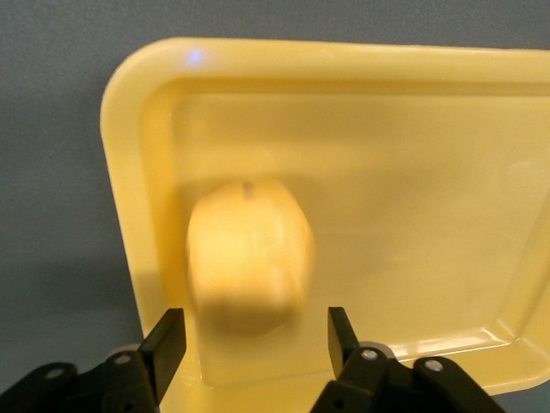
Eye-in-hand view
Q: Want to know: the tray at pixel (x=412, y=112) or the matte potato, nearer the gripper tips?
A: The matte potato.
